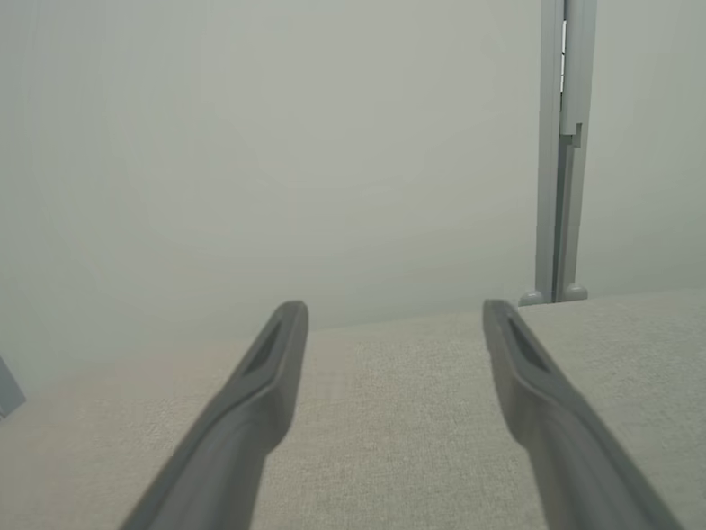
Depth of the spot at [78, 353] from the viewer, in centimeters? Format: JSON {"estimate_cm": 79.7}
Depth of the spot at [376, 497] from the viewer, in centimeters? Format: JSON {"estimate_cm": 24.6}
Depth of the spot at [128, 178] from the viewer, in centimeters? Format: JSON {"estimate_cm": 65.4}
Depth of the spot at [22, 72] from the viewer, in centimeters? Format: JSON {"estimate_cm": 59.9}
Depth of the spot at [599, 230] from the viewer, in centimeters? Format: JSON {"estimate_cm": 65.4}
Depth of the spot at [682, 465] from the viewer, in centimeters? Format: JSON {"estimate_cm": 21.9}
